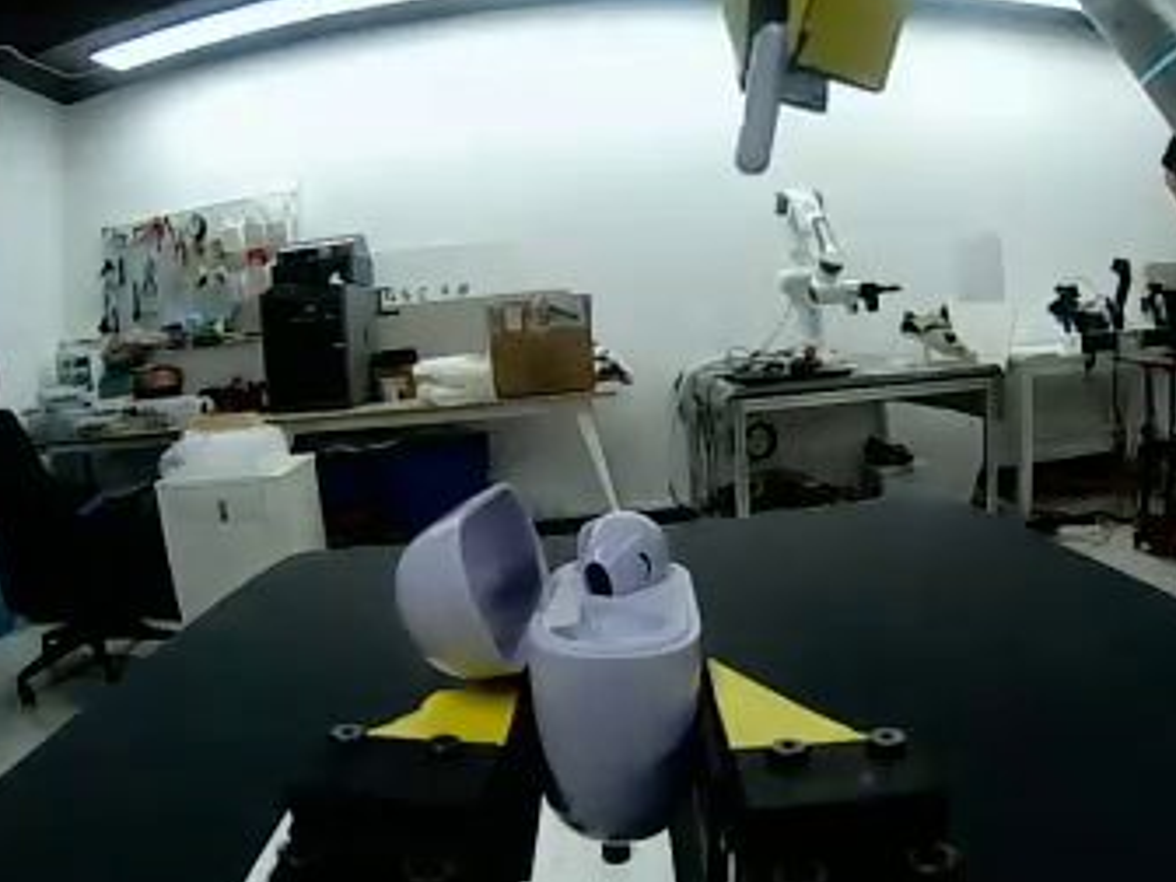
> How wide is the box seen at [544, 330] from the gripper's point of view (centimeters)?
From the image, the width of the box seen at [544, 330] is estimated at 34.3 cm.
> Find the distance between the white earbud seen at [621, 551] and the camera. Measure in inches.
From the lens, the white earbud seen at [621, 551] is about 4.4 in away.
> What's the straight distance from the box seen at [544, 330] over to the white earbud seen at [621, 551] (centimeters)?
The segment joining the box seen at [544, 330] and the white earbud seen at [621, 551] has a length of 238.7 cm.
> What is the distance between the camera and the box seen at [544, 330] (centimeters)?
Seen from the camera, the box seen at [544, 330] lies at a depth of 247.1 cm.
